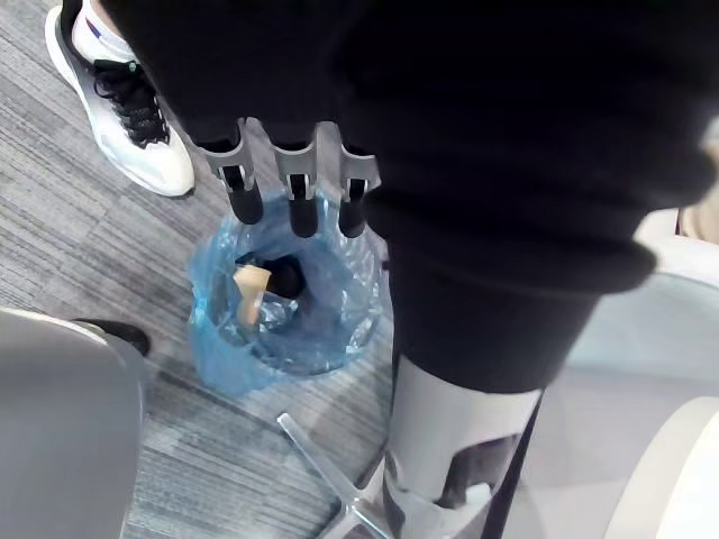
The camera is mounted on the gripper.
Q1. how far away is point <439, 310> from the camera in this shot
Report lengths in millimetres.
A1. Approximately 71 millimetres

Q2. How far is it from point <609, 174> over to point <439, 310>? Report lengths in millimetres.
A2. Approximately 37 millimetres

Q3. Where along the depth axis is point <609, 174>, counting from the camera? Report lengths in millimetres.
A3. Approximately 50 millimetres

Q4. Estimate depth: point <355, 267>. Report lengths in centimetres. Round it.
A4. Approximately 48 centimetres

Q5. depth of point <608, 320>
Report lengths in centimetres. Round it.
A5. Approximately 50 centimetres

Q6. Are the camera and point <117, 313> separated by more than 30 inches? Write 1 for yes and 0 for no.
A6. 0

